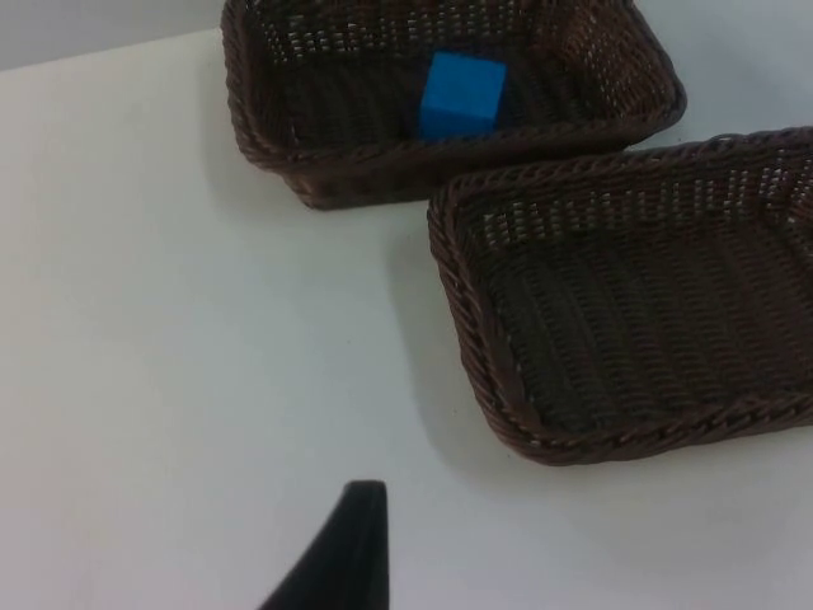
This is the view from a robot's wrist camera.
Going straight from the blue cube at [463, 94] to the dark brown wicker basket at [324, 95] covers 121 mm.
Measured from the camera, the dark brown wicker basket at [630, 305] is 479 mm away.
